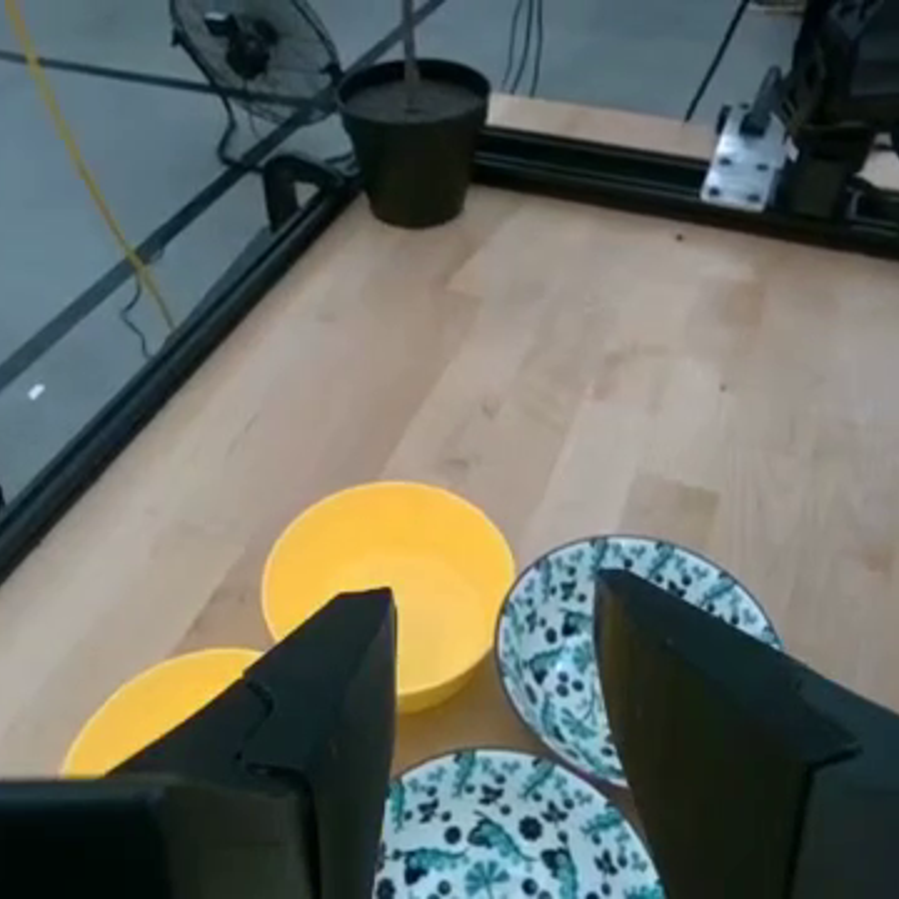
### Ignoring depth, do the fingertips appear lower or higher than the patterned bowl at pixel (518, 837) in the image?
Higher

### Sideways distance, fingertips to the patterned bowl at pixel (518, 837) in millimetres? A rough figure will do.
29 millimeters right

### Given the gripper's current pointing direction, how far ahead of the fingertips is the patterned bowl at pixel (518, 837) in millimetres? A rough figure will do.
138 millimeters

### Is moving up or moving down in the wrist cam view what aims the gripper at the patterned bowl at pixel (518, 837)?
Down

